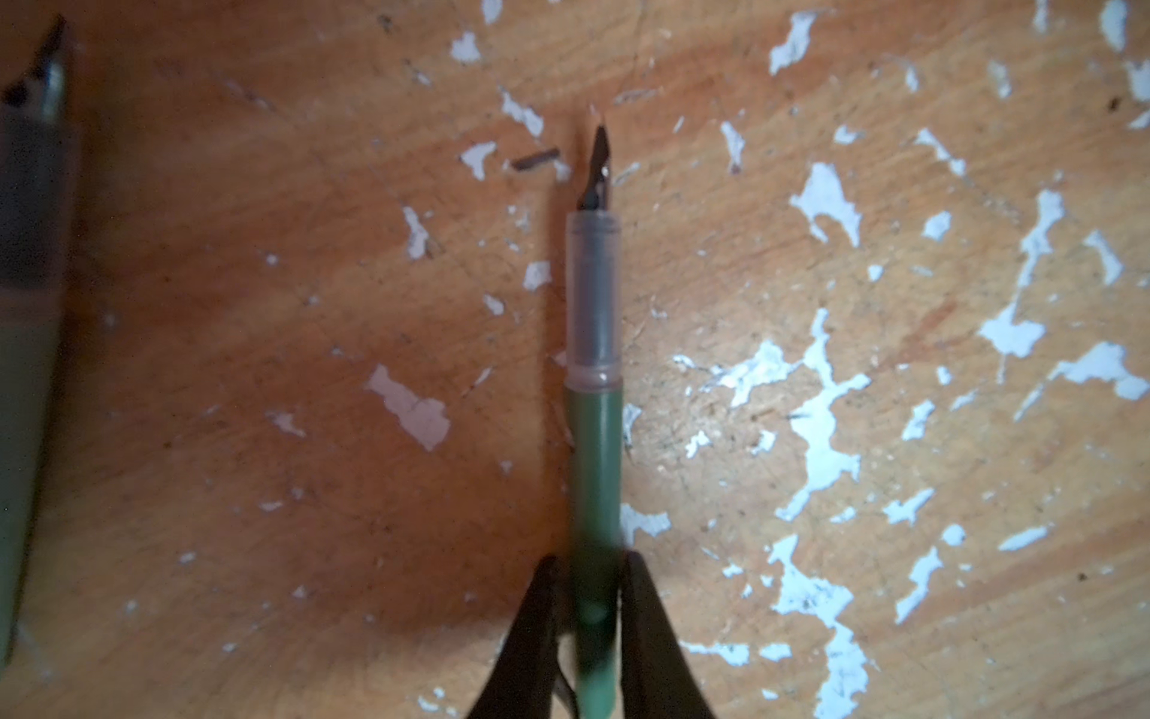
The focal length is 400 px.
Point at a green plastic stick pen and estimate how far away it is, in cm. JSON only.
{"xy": [596, 425], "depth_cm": 7.7}
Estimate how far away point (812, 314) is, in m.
0.09
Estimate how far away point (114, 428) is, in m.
0.08
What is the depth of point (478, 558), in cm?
9.3
